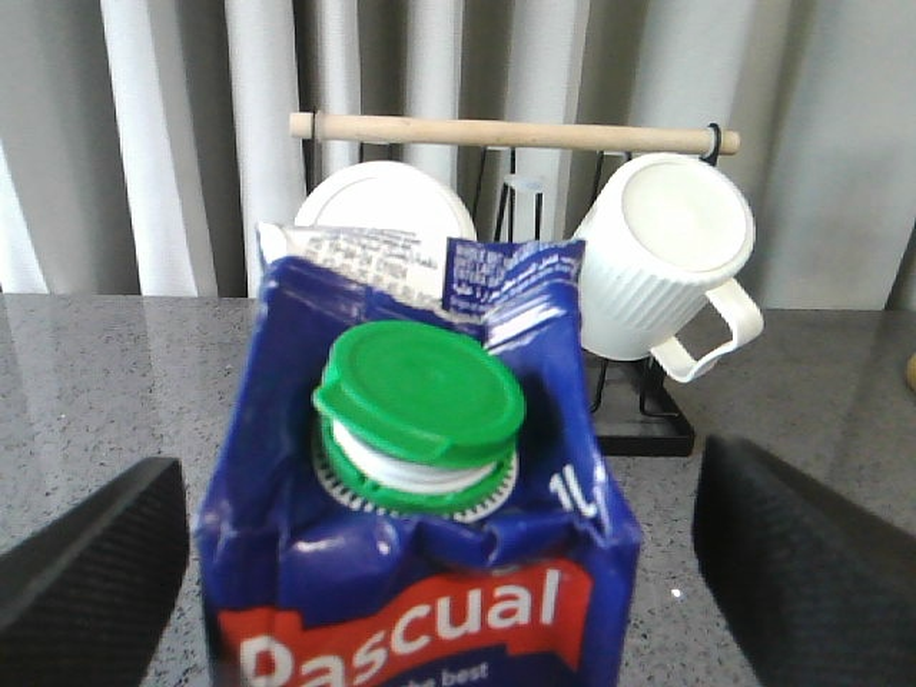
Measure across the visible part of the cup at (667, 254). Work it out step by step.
Actual size ≈ 12.3 cm
Edge pixels: (662, 153), (674, 378)
Size in the image = sqrt((674 - 662)^2 + (378 - 153)^2) = 225 px
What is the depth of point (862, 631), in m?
0.065
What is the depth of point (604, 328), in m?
0.378
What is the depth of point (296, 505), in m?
0.096
